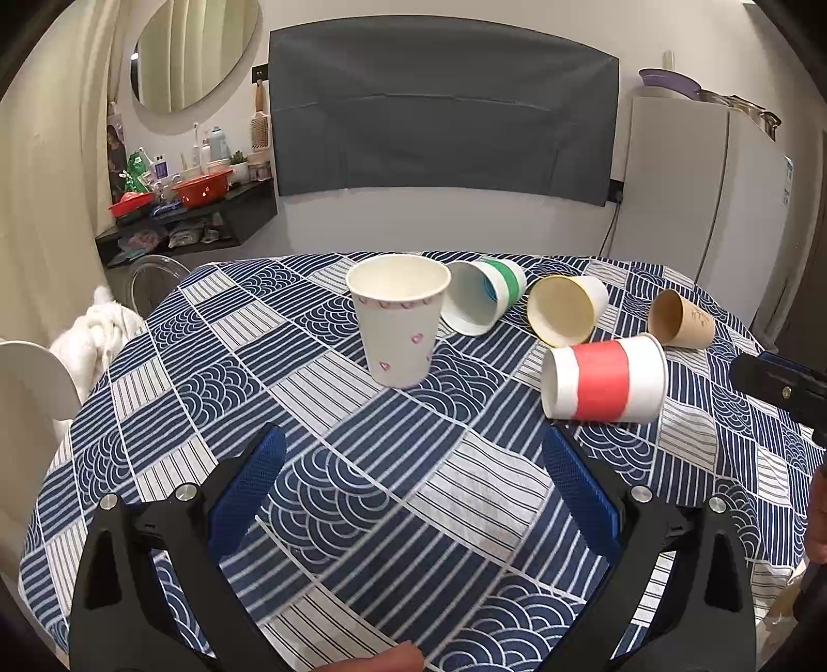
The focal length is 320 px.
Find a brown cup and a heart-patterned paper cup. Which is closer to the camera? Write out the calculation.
Brown cup: at (678, 323), depth: about 28.2 cm
Heart-patterned paper cup: at (397, 348), depth: about 22.4 cm
Depths: 22.4 < 28.2
Answer: heart-patterned paper cup
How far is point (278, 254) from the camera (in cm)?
105.8
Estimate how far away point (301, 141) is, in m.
0.823
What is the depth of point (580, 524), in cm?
7.4
